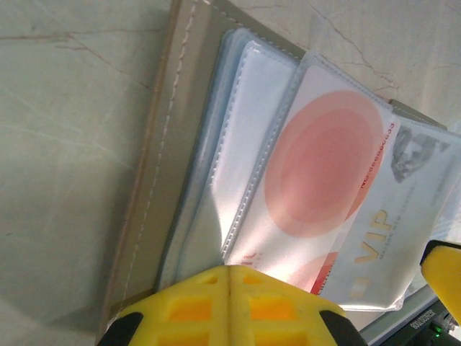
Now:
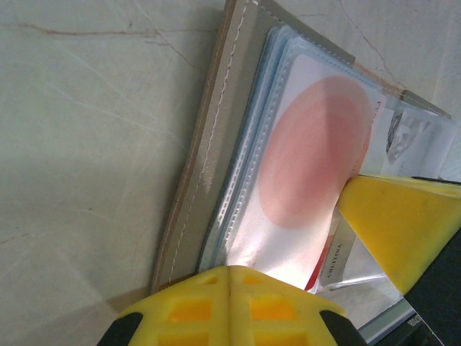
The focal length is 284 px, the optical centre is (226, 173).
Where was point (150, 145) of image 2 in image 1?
[76, 161]
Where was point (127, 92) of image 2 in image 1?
[39, 105]
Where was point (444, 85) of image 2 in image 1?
[437, 76]
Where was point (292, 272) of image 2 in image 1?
hidden
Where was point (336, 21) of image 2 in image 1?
[299, 13]
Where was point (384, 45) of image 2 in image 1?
[360, 36]
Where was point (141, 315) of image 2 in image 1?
on the gripper
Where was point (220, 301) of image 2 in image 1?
on the gripper
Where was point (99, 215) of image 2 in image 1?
[21, 239]
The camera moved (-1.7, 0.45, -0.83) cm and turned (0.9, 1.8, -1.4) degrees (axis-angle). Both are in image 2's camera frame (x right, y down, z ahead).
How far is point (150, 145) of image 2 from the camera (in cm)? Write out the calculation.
In image 1: (76, 161)
Lens distortion: small
With the camera's turn undone = (76, 161) rotated by (-0.9, -1.8, 1.4) degrees = (65, 161)
Shift in x = 65 − 150 = -85 px
Pixels from centre = 65 − 226 = -161 px
Depth = (focal length × move right − pixels from centre × move ahead) ÷ shift = (284 × (-1.7) − (-161) × (-0.83)) ÷ (-85) = (-482.8 − 133.63) ÷ (-85) = -616.43 ÷ (-85) = 7.3 cm
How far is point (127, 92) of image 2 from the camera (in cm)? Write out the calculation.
In image 1: (39, 105)
Lens distortion: small
With the camera's turn undone = (39, 105) rotated by (-0.9, -1.8, 1.4) degrees = (28, 104)
Shift in x = 28 − 127 = -99 px
Pixels from centre = 28 − 226 = -198 px
Depth = (focal length × move right − pixels from centre × move ahead) ÷ shift = (284 × (-1.7) − (-198) × (-0.83)) ÷ (-99) = (-482.8 − 164.34) ÷ (-99) = -647.14 ÷ (-99) = 6.5 cm
